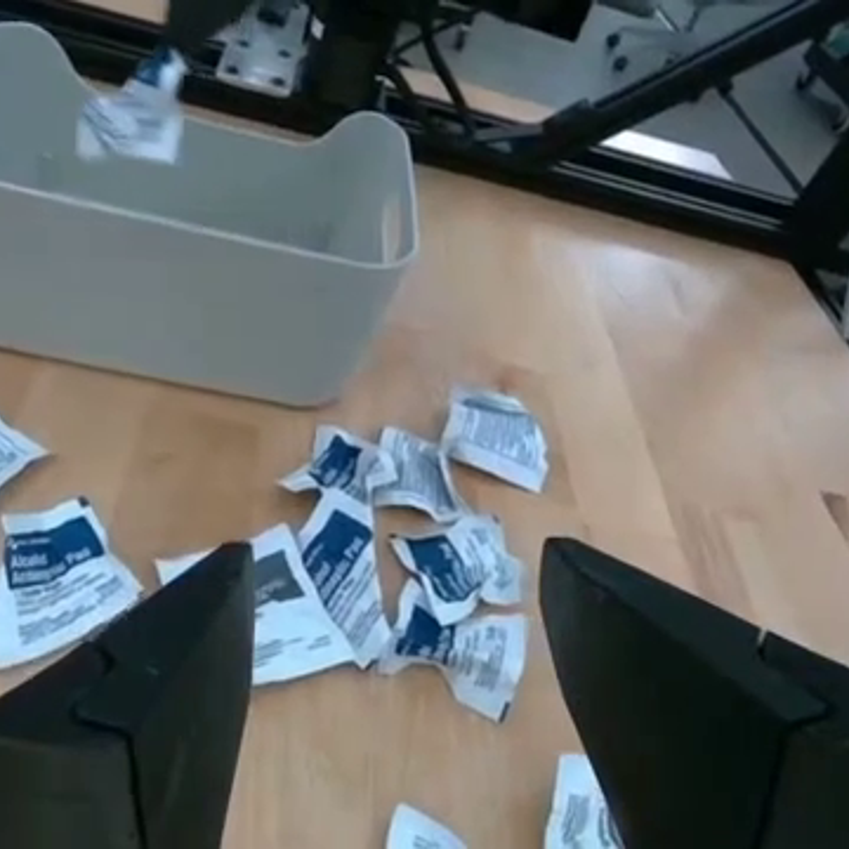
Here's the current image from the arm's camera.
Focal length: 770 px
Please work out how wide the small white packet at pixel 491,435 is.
About 4.7 centimeters.

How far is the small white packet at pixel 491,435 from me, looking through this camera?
I'd estimate 33.3 centimeters.

